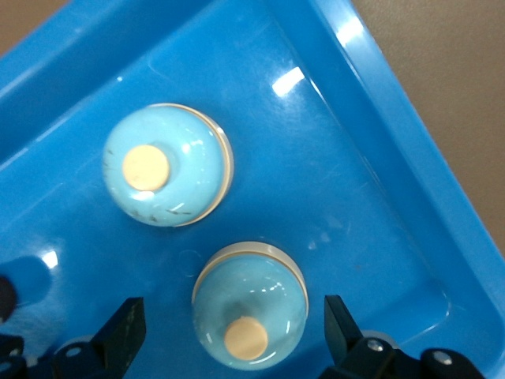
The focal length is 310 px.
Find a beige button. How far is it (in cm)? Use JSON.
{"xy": [146, 167], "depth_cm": 13.0}
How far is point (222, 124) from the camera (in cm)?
16.9
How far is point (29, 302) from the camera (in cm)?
19.2
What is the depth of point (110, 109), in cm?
17.1
